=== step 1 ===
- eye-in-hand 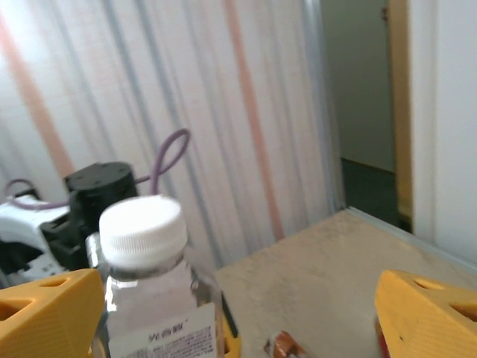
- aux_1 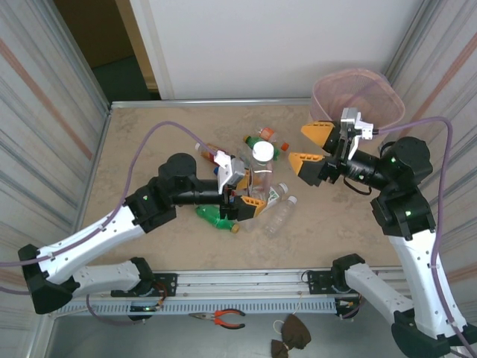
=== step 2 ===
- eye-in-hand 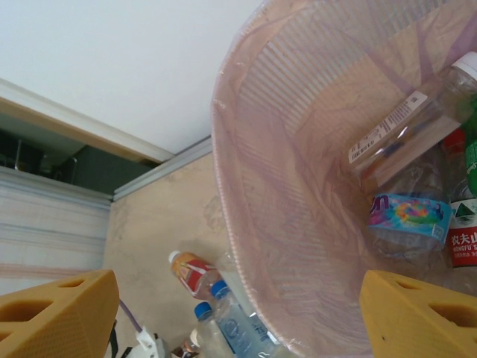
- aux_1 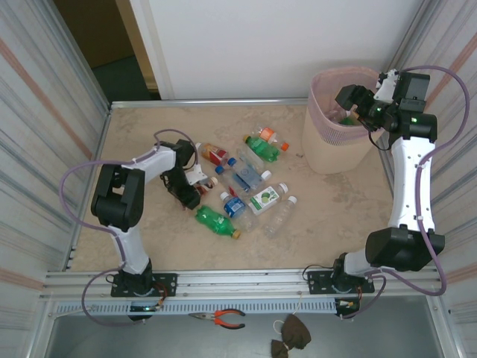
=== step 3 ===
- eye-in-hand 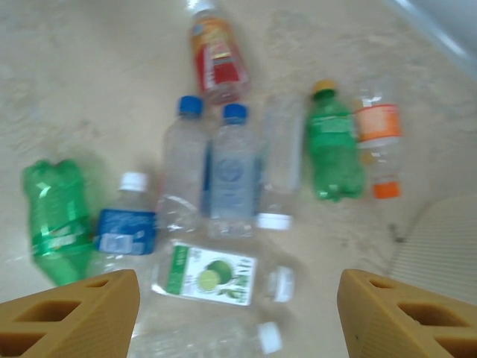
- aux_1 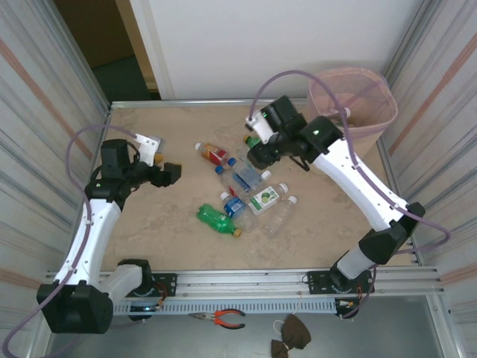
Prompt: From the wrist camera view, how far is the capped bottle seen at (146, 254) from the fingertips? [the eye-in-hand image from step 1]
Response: 2.2 inches

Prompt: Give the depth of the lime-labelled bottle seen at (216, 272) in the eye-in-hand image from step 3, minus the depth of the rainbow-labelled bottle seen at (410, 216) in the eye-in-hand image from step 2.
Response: 1.8 inches

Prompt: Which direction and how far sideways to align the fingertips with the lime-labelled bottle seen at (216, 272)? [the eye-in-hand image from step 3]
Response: 1.0 inches to the left

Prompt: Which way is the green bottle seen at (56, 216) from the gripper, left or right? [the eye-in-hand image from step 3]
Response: Left

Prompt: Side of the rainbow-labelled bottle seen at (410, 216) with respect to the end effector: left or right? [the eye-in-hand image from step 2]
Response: Right

